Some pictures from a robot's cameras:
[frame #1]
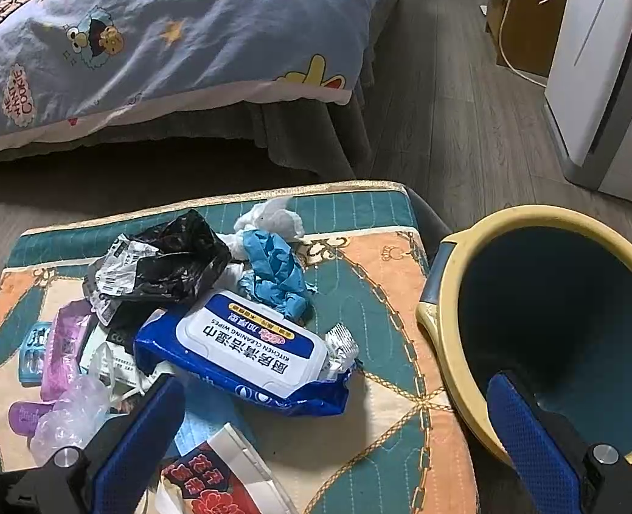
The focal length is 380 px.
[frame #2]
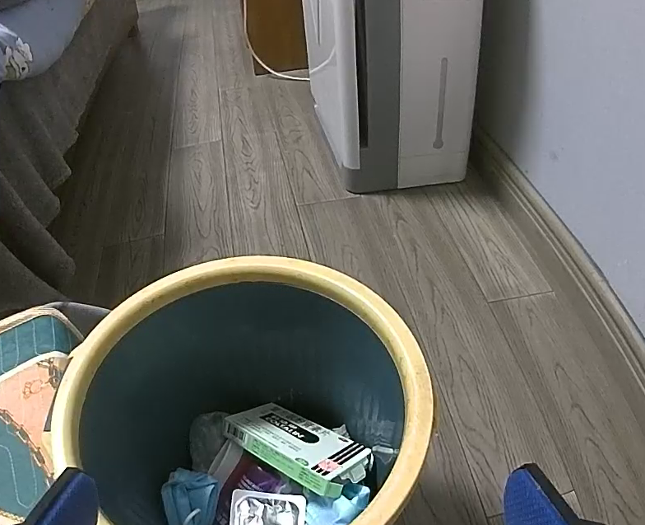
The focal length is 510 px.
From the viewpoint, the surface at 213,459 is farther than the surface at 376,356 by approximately 8.2 cm.
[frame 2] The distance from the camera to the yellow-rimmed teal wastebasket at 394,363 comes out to 33.9 cm.
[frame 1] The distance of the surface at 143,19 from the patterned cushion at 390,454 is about 63.9 cm.
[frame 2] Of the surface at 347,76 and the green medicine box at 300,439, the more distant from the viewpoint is the surface at 347,76.
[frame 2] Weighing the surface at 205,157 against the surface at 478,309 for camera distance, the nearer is the surface at 478,309.
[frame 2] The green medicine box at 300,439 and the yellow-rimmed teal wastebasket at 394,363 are 15.3 cm apart.
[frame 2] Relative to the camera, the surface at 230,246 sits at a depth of 82.8 cm.
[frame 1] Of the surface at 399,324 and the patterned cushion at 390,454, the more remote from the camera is the surface at 399,324.
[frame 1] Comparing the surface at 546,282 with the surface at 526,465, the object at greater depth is the surface at 546,282.
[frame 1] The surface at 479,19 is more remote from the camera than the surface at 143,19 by 104.4 cm.
